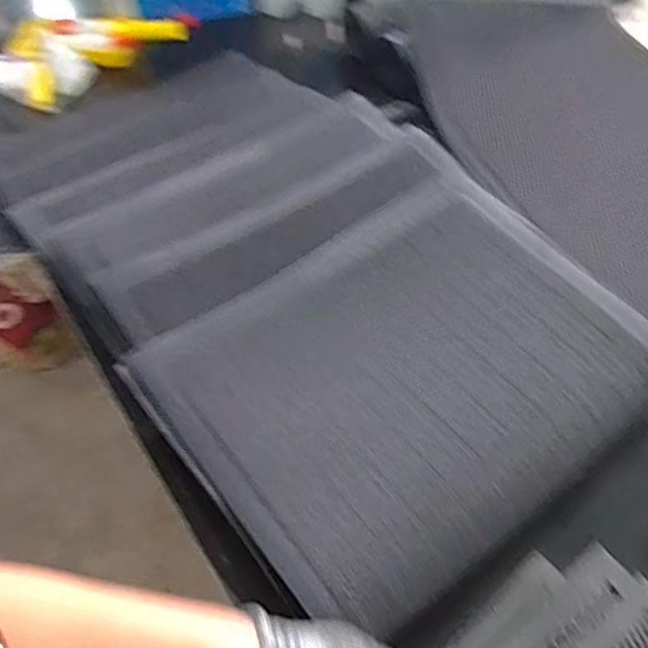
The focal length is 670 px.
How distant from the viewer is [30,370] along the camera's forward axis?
1.683 m

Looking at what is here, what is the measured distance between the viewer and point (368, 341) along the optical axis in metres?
0.714

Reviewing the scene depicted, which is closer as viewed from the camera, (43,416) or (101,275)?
(101,275)

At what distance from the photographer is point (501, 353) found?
0.695 metres

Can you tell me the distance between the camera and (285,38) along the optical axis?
4.131ft

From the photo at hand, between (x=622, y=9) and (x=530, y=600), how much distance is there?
102.9 centimetres

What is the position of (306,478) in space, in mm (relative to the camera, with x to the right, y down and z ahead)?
(-16, 145, 622)

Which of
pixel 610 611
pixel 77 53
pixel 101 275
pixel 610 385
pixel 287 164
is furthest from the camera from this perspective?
pixel 77 53

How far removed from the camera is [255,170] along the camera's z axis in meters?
0.873

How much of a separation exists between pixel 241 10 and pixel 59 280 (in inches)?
27.13

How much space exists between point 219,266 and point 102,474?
1088 millimetres

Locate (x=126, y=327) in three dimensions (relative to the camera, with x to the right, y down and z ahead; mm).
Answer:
(-213, 4, 723)

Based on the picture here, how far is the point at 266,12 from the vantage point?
1.231m

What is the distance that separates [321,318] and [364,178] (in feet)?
0.729

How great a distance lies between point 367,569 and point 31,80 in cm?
97.7

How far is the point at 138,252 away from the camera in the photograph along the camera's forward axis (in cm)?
77.5

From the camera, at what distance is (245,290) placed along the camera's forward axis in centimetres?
75.3

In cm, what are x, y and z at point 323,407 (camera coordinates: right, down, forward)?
(0.0, 8.4, 67.2)

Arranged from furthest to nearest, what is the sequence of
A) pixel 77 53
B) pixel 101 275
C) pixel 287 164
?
pixel 77 53, pixel 287 164, pixel 101 275

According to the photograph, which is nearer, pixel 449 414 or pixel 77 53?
pixel 449 414

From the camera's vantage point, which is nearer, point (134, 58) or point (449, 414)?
point (449, 414)

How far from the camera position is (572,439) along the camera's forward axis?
65.0cm

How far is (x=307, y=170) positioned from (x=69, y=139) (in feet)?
1.125
